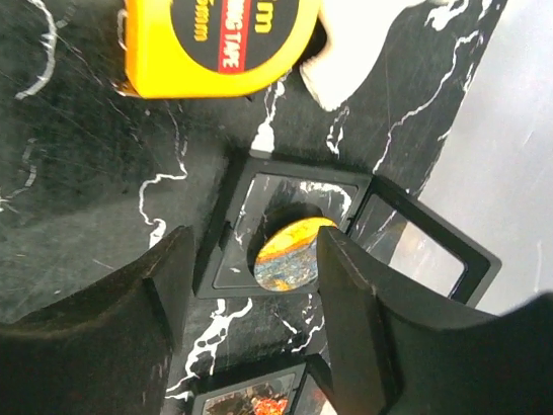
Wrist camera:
1. Measuring in pixels up from the bottom edge of the photo, is the yellow tape measure at a lesser height than the orange-and-blue disc?
No
2. If the items were listed from top to bottom as they appear in the image, would the yellow tape measure come after the orange-and-blue disc?
No
3. Suppose a lens blur is added that grows stronger with distance from the camera. Which of the yellow tape measure or the orange-and-blue disc would be more blurred?
The orange-and-blue disc
